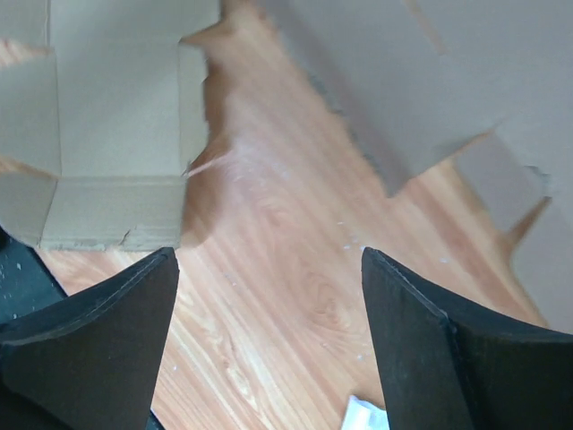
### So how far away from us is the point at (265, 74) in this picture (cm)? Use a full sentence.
The distance from the camera to the point at (265, 74) comes out to 27.8 centimeters.

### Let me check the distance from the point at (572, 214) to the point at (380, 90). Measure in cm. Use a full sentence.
The distance from the point at (572, 214) to the point at (380, 90) is 15.3 centimeters.

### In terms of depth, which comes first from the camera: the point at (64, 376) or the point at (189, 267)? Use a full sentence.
From the camera's viewpoint, the closer of the point at (64, 376) and the point at (189, 267) is the point at (64, 376).

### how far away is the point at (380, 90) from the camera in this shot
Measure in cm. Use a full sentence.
The point at (380, 90) has a depth from the camera of 26.9 centimeters.

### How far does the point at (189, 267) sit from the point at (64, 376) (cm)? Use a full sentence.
The estimated distance from the point at (189, 267) to the point at (64, 376) is 22.6 centimeters.

